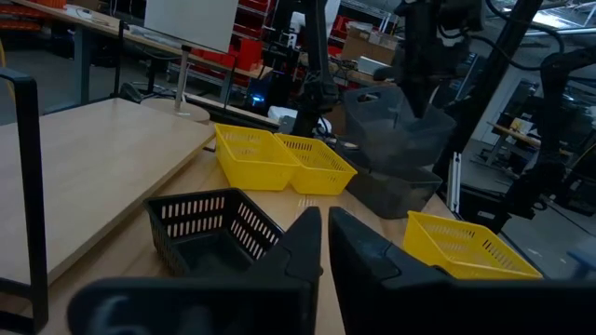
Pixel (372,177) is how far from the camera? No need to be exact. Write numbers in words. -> Twenty-one inches
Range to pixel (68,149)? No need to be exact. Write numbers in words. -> Fifteen inches
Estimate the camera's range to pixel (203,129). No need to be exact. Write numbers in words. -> Twenty-three inches
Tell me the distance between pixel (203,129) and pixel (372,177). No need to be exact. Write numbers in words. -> Thirteen inches
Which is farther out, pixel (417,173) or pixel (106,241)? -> Pixel (417,173)
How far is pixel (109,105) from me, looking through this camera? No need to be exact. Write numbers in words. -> Twenty-one inches
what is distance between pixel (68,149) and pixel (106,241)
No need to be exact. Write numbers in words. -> Six inches
